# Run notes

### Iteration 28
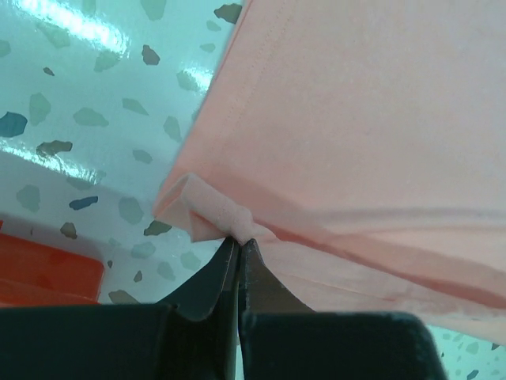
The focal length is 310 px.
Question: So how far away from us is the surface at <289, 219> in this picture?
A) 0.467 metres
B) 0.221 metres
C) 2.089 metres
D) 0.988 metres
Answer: B

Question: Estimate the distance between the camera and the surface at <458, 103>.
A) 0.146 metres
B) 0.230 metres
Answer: B


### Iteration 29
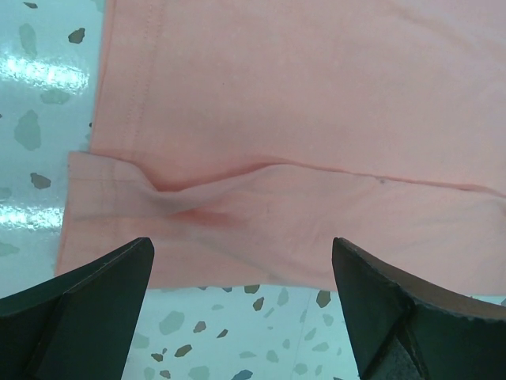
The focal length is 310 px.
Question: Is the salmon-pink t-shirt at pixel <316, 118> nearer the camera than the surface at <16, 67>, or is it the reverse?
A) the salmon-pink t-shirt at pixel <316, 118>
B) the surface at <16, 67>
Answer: B

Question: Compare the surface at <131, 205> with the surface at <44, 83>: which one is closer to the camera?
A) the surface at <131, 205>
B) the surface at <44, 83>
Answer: B

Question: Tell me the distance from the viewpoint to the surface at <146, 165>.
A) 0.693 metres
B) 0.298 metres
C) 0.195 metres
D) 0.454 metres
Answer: C

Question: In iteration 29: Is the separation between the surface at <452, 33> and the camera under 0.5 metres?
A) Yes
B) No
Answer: A


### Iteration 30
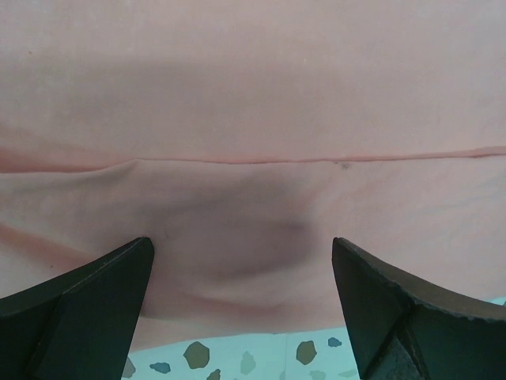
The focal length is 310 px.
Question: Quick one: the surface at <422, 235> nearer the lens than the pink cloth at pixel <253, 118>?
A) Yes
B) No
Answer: B


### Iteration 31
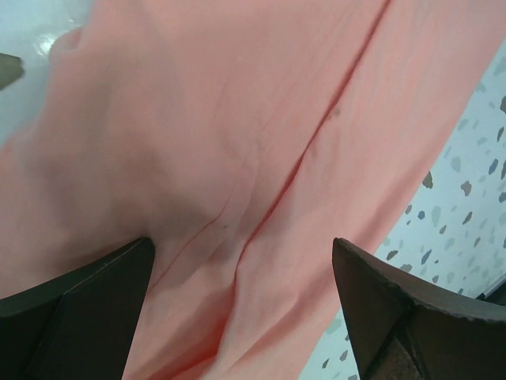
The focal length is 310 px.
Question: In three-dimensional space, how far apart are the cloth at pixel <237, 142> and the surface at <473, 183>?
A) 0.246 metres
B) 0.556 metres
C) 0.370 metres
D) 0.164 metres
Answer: A

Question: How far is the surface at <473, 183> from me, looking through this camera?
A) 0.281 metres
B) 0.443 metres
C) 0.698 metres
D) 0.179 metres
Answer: A

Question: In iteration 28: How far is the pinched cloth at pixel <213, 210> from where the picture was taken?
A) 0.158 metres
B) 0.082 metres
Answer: A

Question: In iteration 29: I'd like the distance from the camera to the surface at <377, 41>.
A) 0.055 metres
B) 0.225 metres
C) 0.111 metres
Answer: B

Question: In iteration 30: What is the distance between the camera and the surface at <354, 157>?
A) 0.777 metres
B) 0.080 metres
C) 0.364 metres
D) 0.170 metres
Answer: D

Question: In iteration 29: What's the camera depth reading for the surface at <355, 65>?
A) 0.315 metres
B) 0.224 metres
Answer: B

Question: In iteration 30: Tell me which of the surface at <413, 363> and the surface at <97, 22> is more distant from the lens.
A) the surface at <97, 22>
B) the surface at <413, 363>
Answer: A

